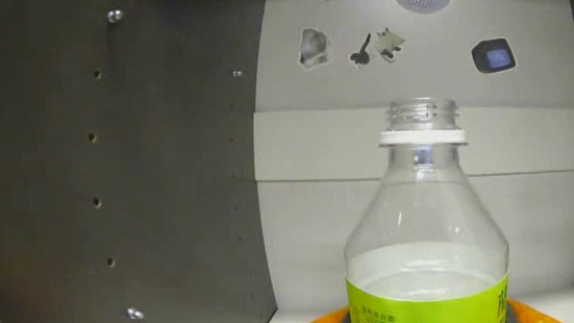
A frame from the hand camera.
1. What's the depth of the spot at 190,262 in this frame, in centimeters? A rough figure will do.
22 centimeters
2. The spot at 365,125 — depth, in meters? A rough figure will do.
0.30 meters
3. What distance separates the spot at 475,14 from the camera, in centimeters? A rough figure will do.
27 centimeters
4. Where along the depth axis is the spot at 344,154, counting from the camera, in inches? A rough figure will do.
12 inches
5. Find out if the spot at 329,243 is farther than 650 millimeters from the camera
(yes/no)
no
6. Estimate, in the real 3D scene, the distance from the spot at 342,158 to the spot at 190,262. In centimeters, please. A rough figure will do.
17 centimeters
